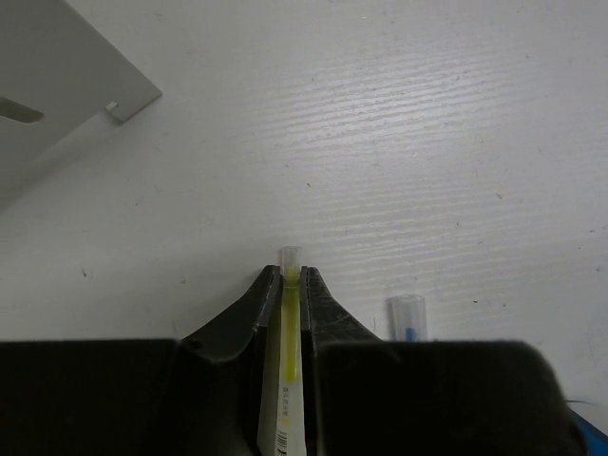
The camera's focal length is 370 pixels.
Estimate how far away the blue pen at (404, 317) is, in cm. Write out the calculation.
Real size ≈ 1.7 cm
Opposite edges: (387, 319), (425, 316)
Size in pixels = √((425 - 387)² + (319 - 316)²) = 38 px
Distance = focal length × real size / size in pixels = 370 × 1.7 / 38 = 16.6 cm
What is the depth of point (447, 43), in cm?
14.8
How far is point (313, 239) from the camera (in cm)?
15.0
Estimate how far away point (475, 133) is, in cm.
15.2
